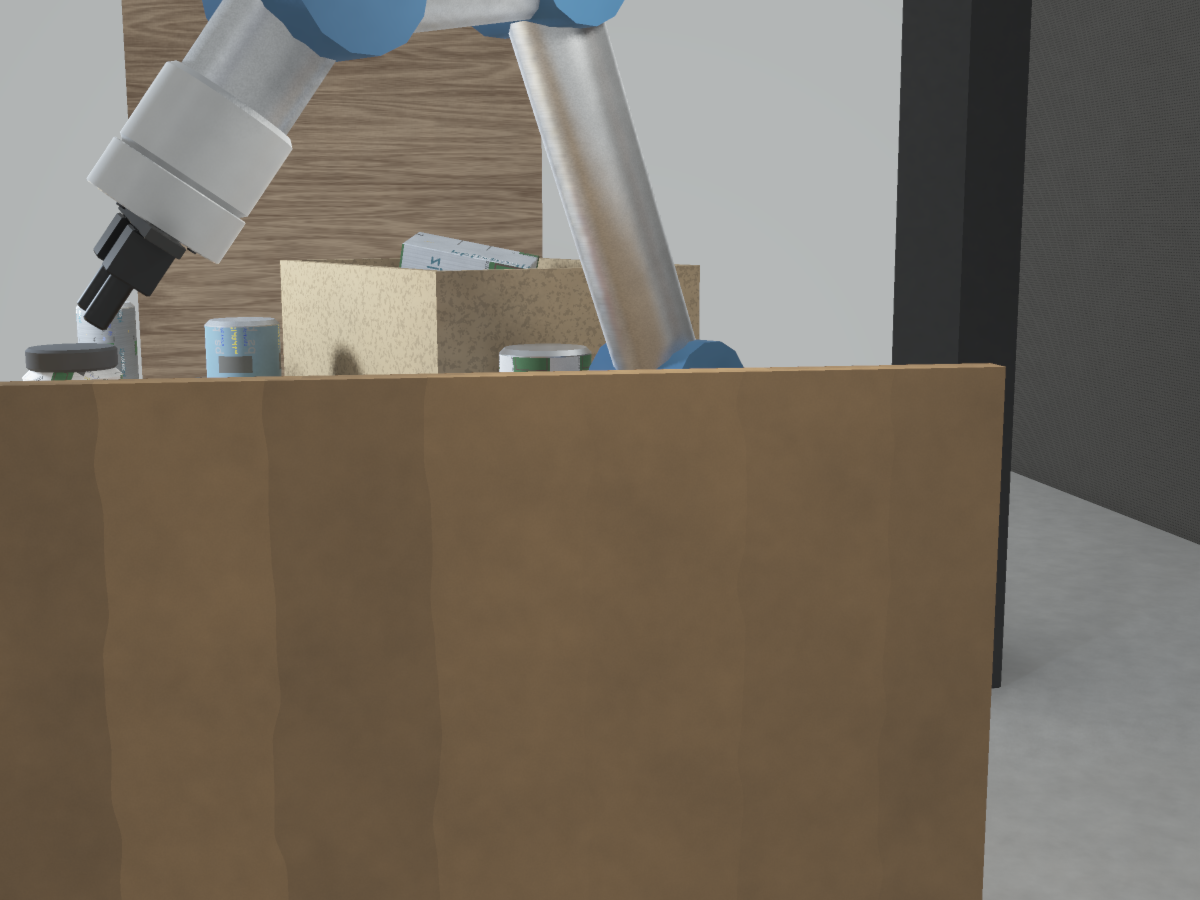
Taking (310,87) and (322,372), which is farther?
(322,372)

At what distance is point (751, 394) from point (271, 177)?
0.271 meters

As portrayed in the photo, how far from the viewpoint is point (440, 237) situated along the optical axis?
4.587 ft

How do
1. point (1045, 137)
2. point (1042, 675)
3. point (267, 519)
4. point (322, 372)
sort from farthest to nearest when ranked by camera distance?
point (1045, 137), point (1042, 675), point (322, 372), point (267, 519)

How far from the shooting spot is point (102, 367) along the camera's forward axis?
0.961 m

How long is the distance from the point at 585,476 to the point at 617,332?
0.217m

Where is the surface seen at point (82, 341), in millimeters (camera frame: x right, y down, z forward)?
(-487, -102, 1328)

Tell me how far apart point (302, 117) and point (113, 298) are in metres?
2.126

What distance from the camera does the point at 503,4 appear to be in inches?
31.22

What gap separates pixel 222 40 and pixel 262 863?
0.424 metres

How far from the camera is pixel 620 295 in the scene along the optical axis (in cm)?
92.8

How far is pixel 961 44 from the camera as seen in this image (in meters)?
2.910

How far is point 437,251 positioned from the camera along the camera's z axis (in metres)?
1.341

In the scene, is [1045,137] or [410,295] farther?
[1045,137]

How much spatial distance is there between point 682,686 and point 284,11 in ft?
1.322

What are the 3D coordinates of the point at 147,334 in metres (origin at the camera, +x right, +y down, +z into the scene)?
(-0.869, -0.222, 2.710)

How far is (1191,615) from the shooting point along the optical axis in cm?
367.2

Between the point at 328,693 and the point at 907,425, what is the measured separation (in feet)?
1.126

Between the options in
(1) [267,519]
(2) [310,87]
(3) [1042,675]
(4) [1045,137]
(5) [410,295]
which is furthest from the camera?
(4) [1045,137]

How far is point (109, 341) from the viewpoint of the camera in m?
1.325

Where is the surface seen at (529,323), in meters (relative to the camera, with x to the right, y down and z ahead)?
(-0.059, -0.106, 1.187)

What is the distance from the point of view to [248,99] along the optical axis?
66.1 centimetres

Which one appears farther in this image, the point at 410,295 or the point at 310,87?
the point at 410,295
